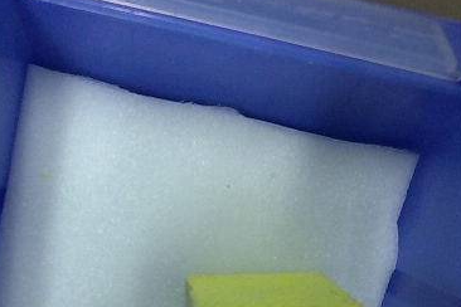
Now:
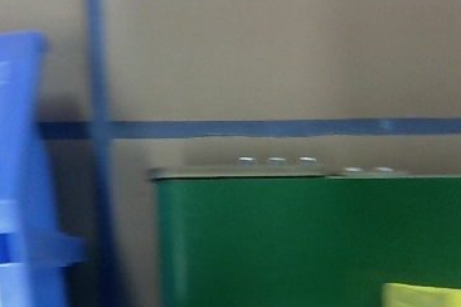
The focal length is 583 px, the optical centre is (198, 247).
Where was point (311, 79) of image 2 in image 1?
out of view
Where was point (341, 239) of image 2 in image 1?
out of view
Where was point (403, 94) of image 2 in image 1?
out of view
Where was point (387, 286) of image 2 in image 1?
out of view
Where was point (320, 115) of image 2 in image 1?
out of view
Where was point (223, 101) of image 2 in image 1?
out of view
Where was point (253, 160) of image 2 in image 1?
out of view
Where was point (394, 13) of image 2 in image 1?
out of view
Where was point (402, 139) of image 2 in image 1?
out of view
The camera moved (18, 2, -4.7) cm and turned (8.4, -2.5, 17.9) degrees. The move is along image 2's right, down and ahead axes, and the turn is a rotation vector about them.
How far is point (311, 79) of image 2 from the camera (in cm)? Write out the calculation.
In image 1: out of view, so can't triangulate
Depth by eye ≈ 33.4 cm
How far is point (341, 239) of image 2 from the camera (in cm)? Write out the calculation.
In image 1: out of view, so can't triangulate
Depth by eye ≈ 26.4 cm
